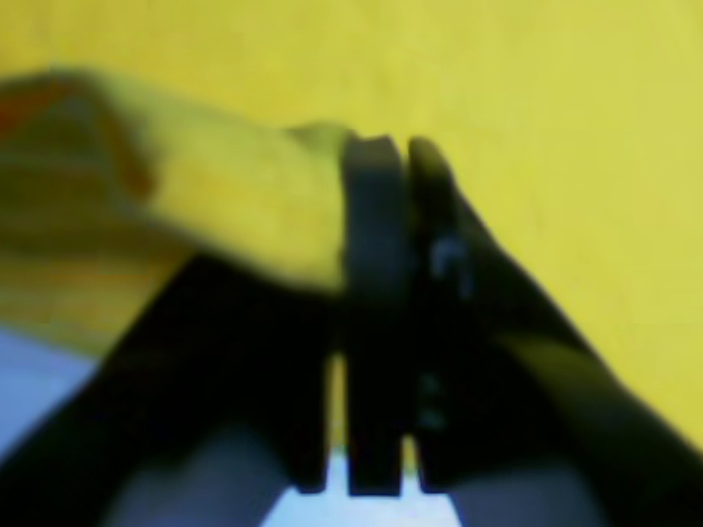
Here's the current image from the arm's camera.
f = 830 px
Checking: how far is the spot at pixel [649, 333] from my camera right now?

Approximately 24.7 cm.

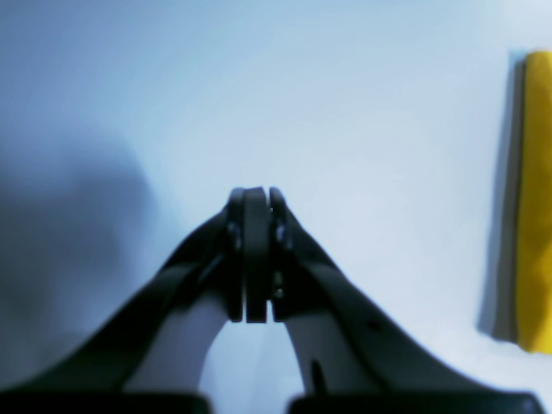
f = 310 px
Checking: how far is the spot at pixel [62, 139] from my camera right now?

Approximately 21.8 cm.

